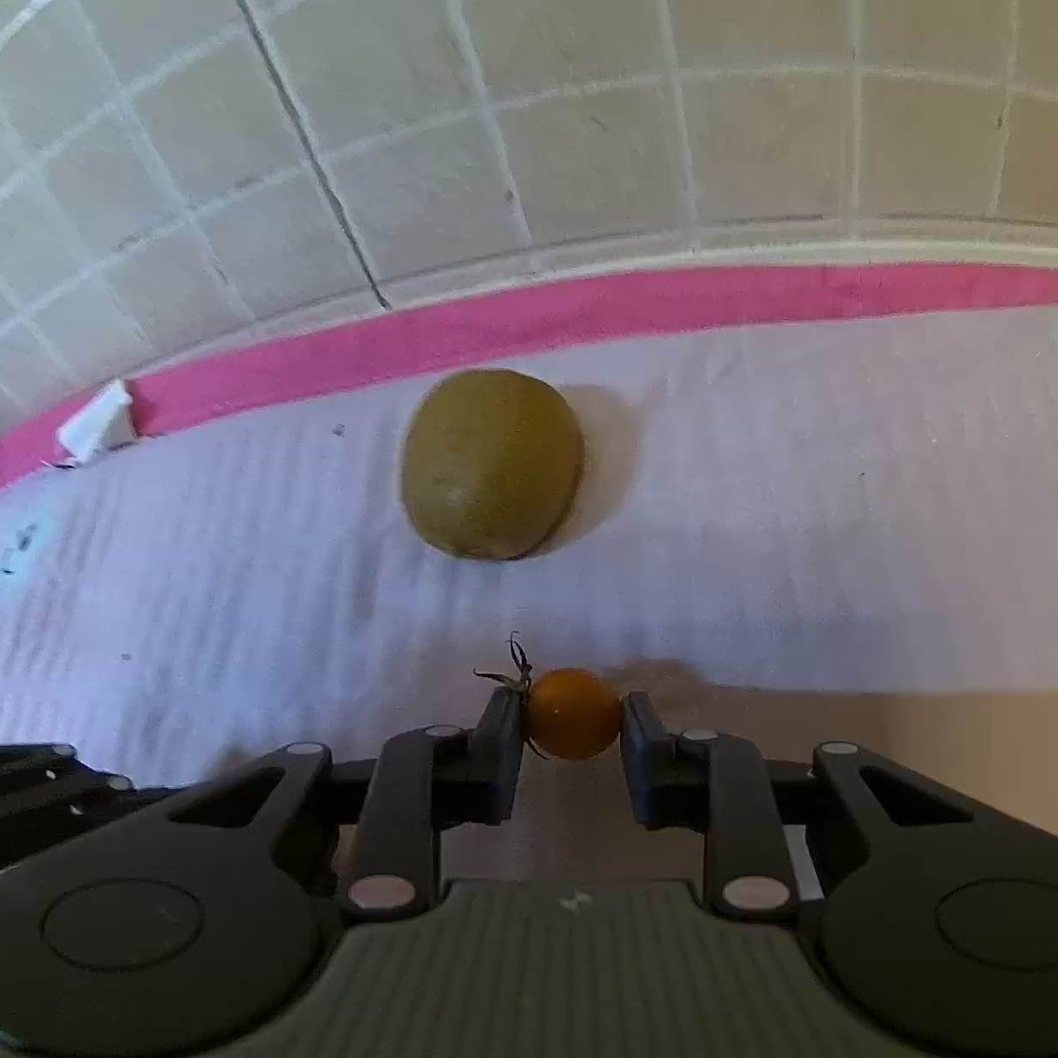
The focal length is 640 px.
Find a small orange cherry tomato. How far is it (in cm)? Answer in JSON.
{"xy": [575, 712], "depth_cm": 12.8}
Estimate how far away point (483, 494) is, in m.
0.20
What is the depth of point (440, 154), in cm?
22.3
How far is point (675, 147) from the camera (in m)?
0.22
